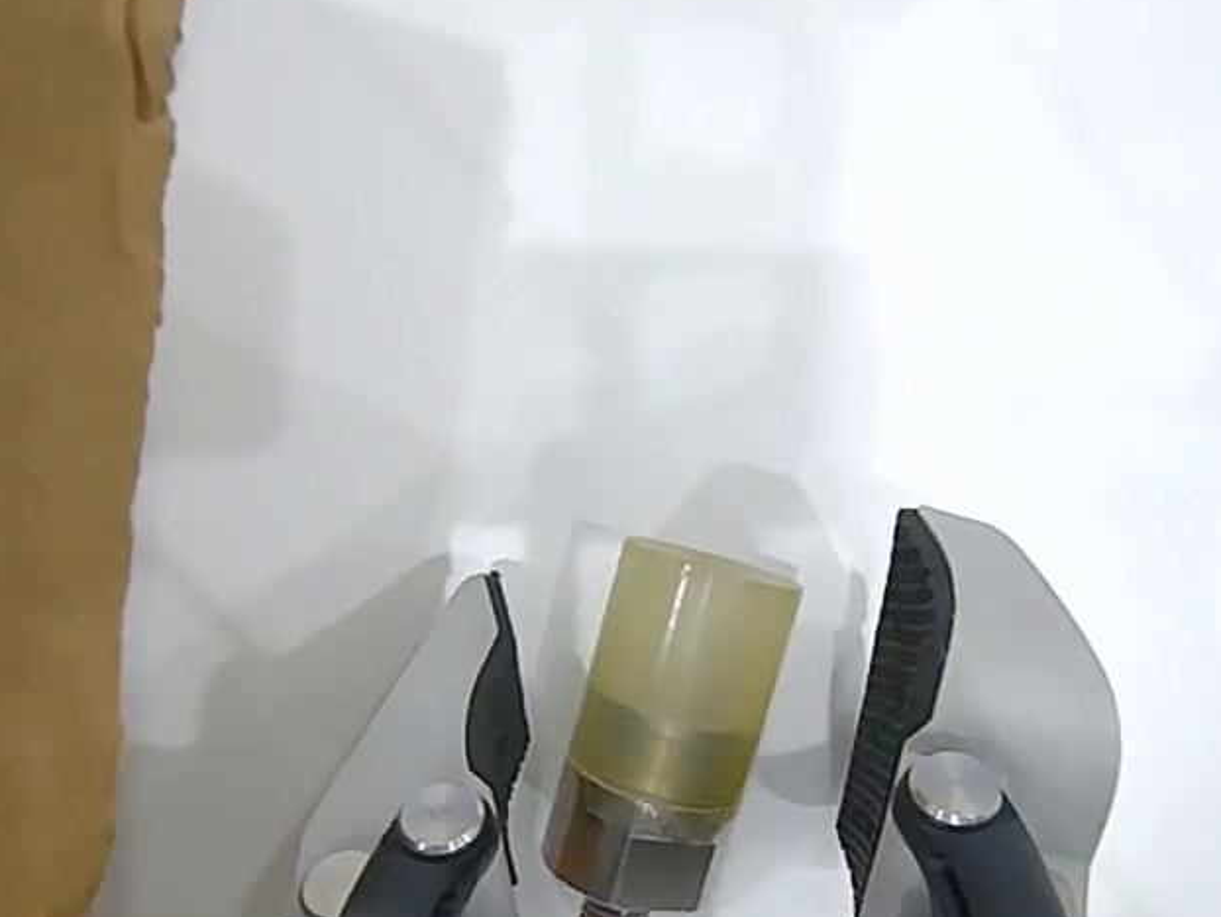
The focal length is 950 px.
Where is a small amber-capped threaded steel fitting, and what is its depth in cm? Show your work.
Pixel: (691, 631)
Edge pixels: (570, 741), (742, 788)
Size in the image = √((742 - 570)² + (788 - 741)²) = 178 px
Physical size ≈ 2.3 cm
Depth = focal length · physical size / size in the image = 950 · 2.3 / 178 = 12.3 cm
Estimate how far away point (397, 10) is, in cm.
12.4
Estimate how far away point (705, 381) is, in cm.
13.3
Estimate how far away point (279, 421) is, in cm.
12.9
